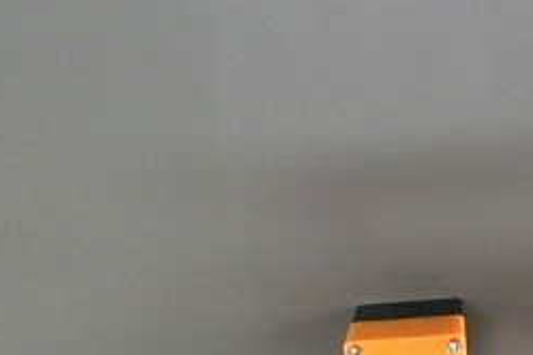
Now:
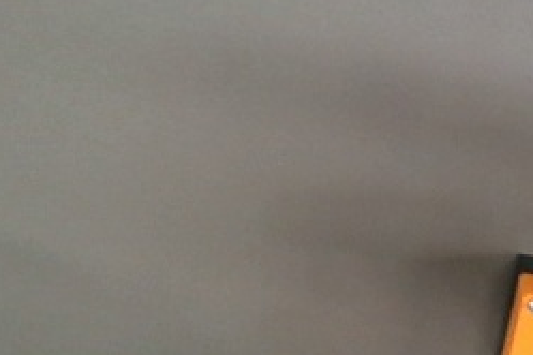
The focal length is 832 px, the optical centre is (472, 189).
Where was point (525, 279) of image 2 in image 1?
[353, 328]
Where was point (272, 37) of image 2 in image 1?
[72, 164]
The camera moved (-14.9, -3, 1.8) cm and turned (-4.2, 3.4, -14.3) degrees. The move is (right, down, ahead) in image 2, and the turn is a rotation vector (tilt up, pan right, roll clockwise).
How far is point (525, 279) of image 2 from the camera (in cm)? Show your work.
Match in image 1: (353, 328)
Lens distortion: small
Corrected for the turn = (353, 328) rotated by (4.2, -3.4, 14.3) degrees = (280, 228)
Disparity in x = 280 - 525 = -245 px
Pixels from centre = 280 - 472 = -192 px
Depth = (focal length * move right - pixels from centre * move ahead) / disparity = (832 * (-14.9) - (-192) * 1.8) / (-245) = (-12396.8 - (-345.6)) / (-245) = -12051.2 / (-245) = 49.2 cm
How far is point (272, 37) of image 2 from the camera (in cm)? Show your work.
Match in image 1: (72, 164)
Lens distortion: small
Corrected for the turn = (72, 164) rotated by (4.2, -3.4, 14.3) degrees = (33, -7)
Disparity in x = 33 - 272 = -239 px
Pixels from centre = 33 - 472 = -439 px
Depth = (focal length * move right - pixels from centre * move ahead) / disparity = (832 * (-14.9) - (-439) * 1.8) / (-239) = (-12396.8 - (-790.2)) / (-239) = -11606.6 / (-239) = 48.6 cm
